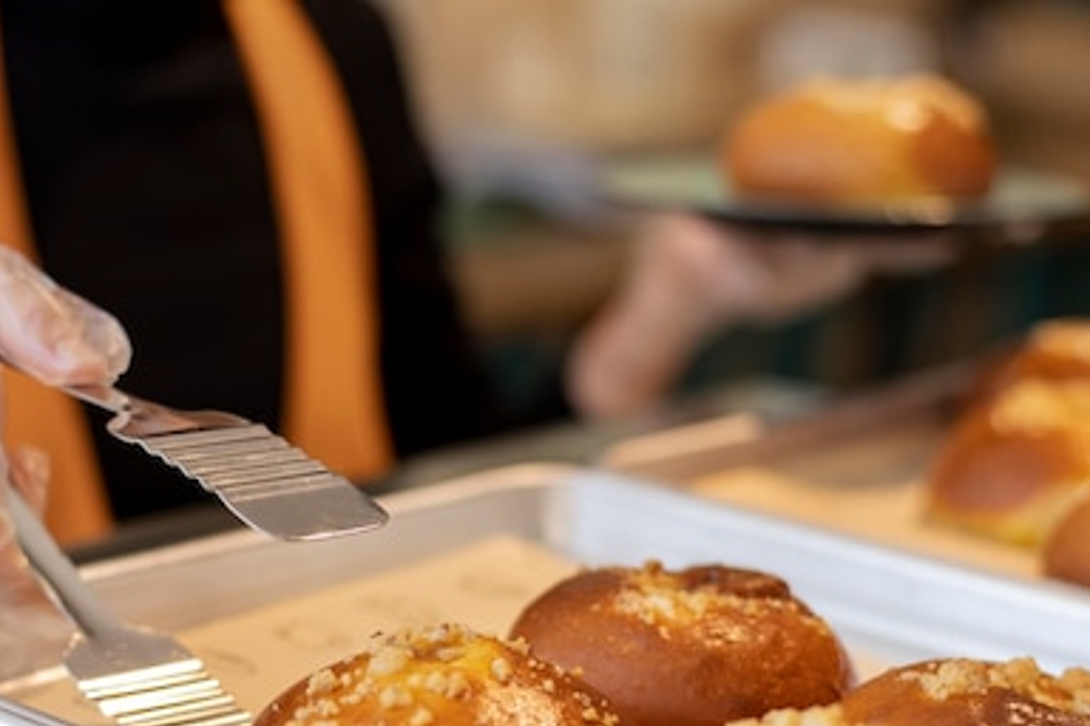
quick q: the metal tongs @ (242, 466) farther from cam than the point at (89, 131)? no
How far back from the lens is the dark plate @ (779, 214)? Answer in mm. 1276 mm
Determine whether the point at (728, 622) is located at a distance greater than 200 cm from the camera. no
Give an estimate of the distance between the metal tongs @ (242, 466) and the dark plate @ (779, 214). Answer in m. 0.467 m
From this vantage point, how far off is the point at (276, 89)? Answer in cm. 134.9 cm
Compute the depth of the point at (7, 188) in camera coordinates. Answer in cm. 123.0 cm
